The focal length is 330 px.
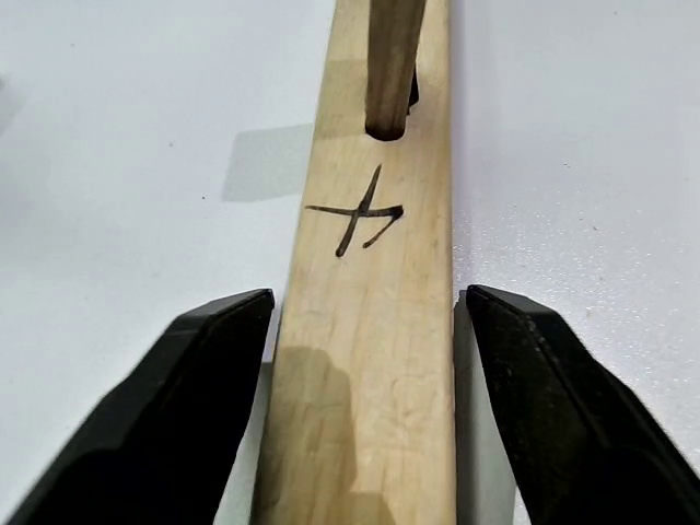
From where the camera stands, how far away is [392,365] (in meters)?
0.075

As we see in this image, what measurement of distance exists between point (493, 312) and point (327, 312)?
41 mm

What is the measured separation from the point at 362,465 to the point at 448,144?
0.285ft

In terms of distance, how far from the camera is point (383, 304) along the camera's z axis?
0.268ft

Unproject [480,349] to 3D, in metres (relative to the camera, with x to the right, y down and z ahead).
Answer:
(0.032, 0.019, 0.090)

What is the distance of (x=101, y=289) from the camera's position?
0.341ft

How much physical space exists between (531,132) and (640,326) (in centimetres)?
7.1

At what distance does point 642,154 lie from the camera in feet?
0.365

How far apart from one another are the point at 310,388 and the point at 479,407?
48 mm

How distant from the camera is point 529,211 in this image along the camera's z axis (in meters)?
0.107

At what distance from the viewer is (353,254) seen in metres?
0.087

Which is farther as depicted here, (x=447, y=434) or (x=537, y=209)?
(x=537, y=209)

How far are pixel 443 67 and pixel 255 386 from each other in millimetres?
112

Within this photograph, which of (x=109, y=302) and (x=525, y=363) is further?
(x=109, y=302)

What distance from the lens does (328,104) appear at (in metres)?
0.103

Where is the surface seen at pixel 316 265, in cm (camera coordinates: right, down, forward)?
(-1.2, -0.3, 8.7)

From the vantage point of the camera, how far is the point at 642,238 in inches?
4.01

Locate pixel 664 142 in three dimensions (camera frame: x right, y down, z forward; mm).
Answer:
(104, -47, 113)

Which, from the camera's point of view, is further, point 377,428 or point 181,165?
point 181,165

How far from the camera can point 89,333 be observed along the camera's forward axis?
9.9 cm
